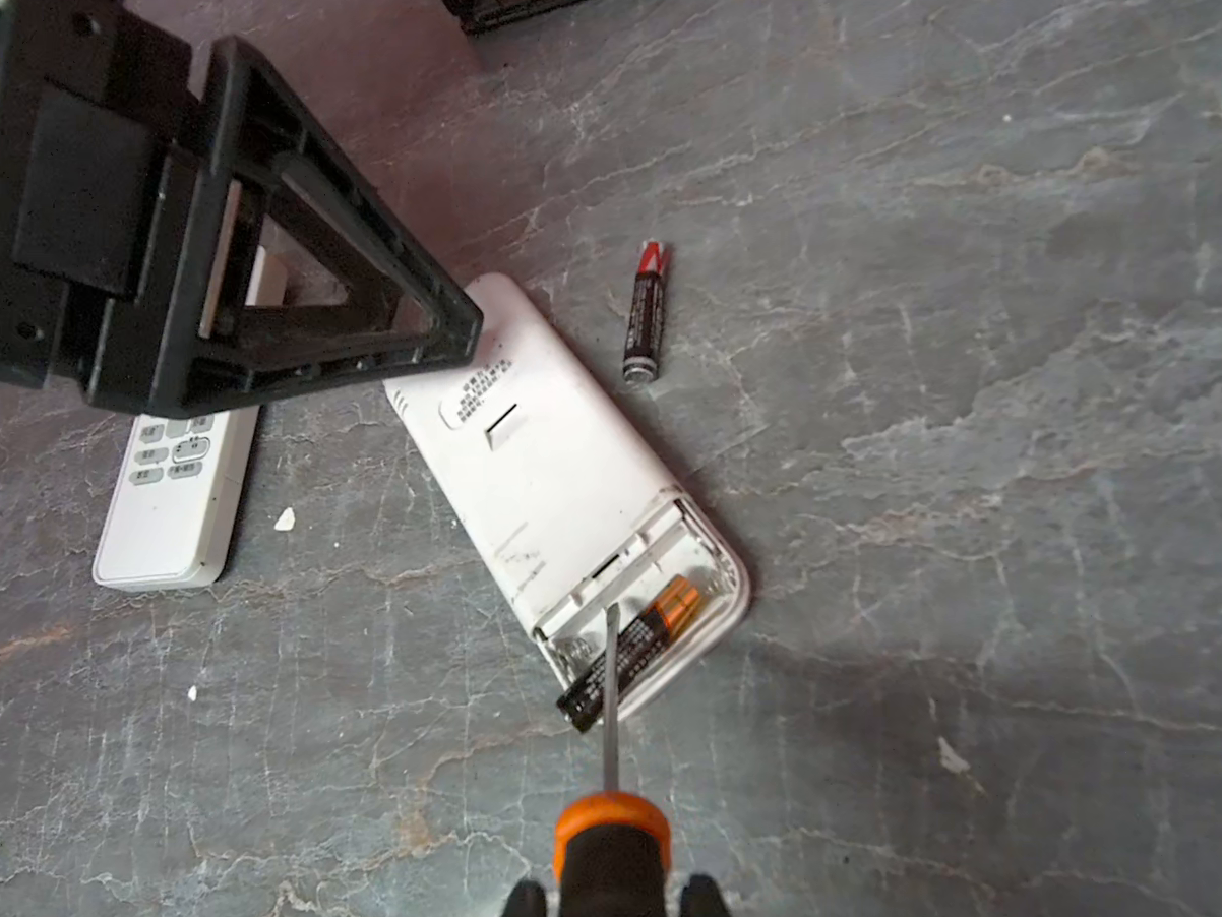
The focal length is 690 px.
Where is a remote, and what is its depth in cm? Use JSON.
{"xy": [545, 466], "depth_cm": 19.0}
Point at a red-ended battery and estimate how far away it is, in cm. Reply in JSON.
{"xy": [645, 315], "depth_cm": 20.3}
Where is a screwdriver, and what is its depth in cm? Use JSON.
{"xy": [609, 818], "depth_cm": 9.3}
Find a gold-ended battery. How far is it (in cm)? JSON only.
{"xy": [657, 623], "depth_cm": 16.6}
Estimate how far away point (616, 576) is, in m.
0.171
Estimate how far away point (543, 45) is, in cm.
27.4
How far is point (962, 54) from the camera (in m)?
0.199
